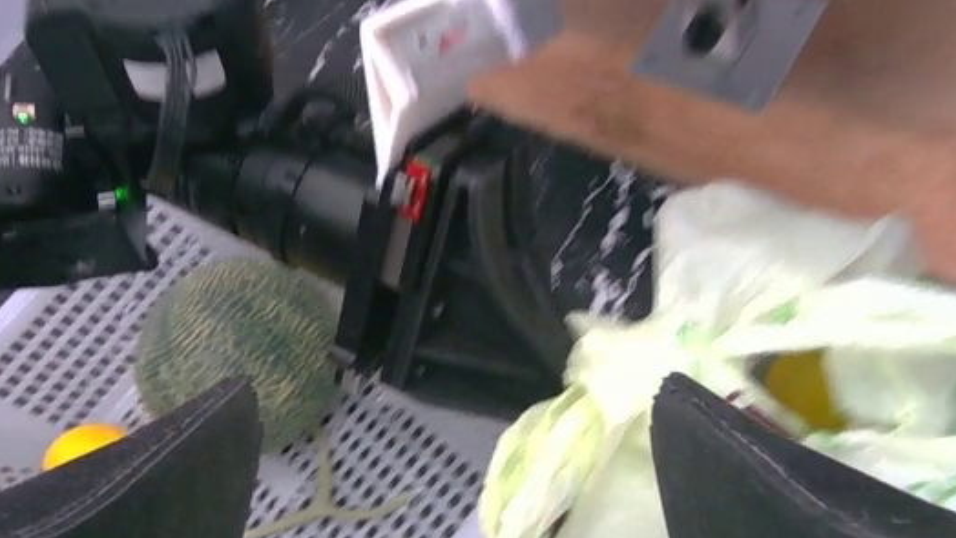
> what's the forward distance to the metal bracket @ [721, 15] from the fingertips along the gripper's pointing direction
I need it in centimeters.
36.2 cm
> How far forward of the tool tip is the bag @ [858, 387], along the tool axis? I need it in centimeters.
6.3 cm
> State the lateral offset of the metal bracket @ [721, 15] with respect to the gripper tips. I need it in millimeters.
Right: 167 mm
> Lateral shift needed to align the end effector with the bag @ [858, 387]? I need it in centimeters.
Right: 13.8 cm
